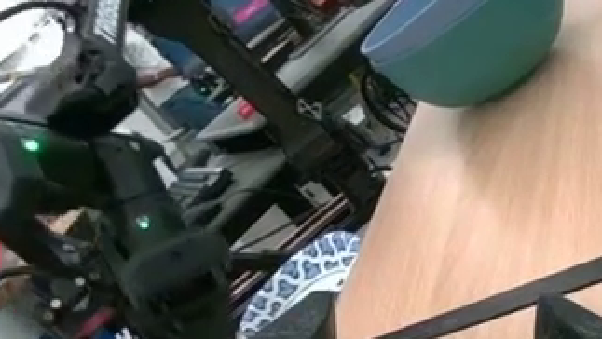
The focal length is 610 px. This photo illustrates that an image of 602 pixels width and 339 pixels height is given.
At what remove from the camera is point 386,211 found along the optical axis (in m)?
0.454

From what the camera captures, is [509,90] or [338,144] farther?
[338,144]

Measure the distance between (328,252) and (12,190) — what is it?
1.449ft

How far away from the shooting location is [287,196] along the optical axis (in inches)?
48.25

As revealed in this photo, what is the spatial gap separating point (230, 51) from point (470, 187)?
41.3 cm

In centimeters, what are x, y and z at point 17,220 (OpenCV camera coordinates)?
(-17.7, 3.4, 40.9)

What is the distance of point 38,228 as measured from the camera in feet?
1.382

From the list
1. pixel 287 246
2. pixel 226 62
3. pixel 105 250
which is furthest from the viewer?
pixel 287 246

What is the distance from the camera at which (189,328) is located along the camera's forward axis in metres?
0.403

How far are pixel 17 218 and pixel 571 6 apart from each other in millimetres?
476

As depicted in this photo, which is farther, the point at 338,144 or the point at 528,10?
the point at 338,144

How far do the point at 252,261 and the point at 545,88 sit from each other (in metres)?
0.545

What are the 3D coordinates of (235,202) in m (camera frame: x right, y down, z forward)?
(-0.123, 0.067, 1.224)

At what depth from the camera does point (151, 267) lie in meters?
0.402

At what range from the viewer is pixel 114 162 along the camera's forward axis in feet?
1.462

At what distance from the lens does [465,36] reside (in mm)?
445

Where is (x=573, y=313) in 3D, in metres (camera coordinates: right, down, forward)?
(0.043, 0.023, 0.089)

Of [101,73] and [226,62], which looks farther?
[226,62]

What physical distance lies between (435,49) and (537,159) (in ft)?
0.453

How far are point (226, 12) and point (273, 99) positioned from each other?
2.122 feet

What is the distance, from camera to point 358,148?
2.750 feet

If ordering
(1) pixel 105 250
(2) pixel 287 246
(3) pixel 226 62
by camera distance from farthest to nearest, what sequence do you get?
(2) pixel 287 246, (3) pixel 226 62, (1) pixel 105 250

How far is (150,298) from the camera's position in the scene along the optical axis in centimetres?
39.5
